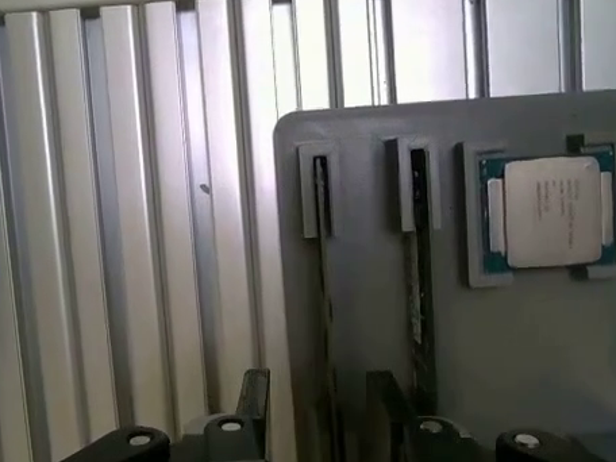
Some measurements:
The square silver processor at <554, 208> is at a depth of 0.21 m.
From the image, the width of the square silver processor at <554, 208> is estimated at 0.04 m.
